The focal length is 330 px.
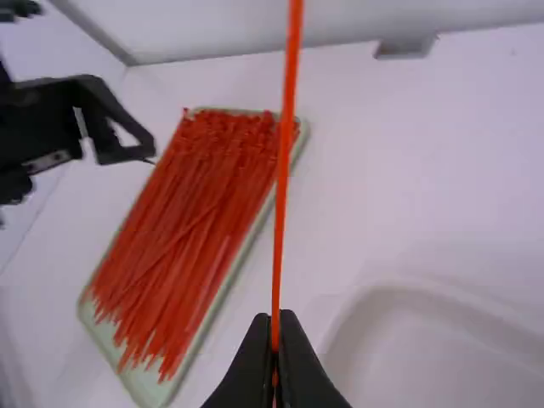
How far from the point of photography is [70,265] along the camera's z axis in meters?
0.585

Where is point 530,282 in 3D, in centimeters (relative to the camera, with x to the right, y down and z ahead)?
(17.4, 5.0, 22.3)

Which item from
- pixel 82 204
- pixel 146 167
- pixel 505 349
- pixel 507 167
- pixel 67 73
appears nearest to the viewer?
pixel 505 349

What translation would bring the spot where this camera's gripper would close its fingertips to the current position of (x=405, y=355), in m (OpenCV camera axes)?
(0.097, 0.074, 0.148)

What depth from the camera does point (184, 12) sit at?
0.572m

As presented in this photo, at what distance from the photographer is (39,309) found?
0.581m

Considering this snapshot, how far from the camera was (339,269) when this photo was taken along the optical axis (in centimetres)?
30.4

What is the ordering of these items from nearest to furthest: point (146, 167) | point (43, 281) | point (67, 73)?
point (146, 167)
point (43, 281)
point (67, 73)

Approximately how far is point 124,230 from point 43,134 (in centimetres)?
31.0

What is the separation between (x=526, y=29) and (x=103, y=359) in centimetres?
59.5

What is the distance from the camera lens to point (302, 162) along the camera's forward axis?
0.386 meters

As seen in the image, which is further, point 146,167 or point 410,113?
point 146,167

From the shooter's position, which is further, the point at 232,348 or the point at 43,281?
the point at 43,281

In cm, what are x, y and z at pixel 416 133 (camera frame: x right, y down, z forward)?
(13.8, -7.2, 32.0)

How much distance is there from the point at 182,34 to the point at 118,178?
303 millimetres

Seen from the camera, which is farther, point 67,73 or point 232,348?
point 67,73

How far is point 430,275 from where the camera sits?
25.9cm

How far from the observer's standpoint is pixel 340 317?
0.244 metres

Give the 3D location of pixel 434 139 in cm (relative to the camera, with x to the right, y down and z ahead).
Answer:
(14.9, -6.3, 30.6)

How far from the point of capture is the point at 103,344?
442 millimetres

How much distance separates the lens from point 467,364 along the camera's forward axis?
0.221 m

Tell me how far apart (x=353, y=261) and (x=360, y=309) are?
0.196ft

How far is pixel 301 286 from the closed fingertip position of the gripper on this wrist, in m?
0.228

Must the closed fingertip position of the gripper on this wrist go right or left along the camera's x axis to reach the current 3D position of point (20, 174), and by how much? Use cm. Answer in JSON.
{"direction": "left", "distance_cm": 17.0}

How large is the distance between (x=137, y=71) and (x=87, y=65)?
0.115 meters

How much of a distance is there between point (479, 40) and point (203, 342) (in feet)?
1.365

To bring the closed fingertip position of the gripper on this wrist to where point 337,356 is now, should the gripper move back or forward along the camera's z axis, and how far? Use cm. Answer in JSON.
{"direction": "forward", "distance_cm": 15.3}
